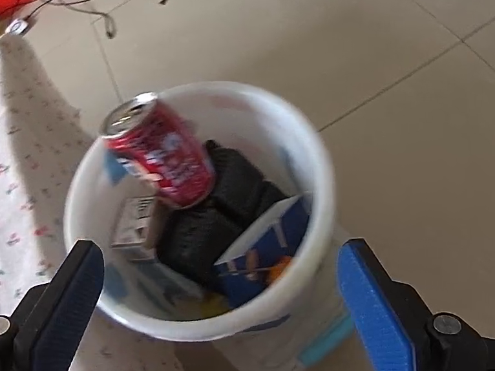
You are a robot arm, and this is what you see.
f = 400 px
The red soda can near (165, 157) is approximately 52 mm in width.
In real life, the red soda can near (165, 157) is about 93 mm long.
